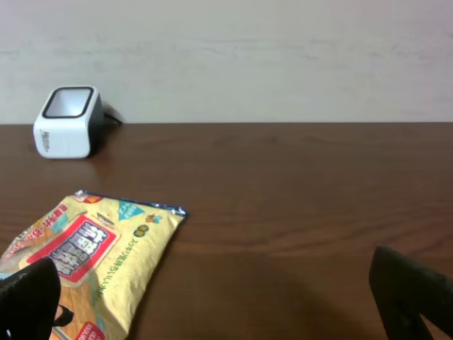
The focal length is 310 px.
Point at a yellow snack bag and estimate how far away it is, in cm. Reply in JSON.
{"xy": [101, 235], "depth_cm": 29.1}
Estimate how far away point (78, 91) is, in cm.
52.6
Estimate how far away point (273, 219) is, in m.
0.361
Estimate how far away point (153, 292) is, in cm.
27.8
